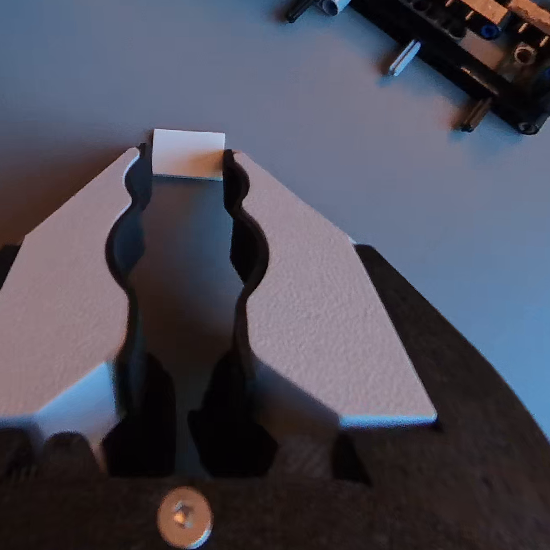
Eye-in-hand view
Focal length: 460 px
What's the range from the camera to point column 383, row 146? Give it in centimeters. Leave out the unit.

16.5

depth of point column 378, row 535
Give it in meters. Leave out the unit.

0.056

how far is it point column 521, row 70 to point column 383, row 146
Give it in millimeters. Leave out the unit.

56

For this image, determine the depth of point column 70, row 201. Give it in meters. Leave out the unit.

0.099

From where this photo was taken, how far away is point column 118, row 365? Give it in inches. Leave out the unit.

2.8

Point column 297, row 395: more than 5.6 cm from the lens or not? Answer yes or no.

Yes

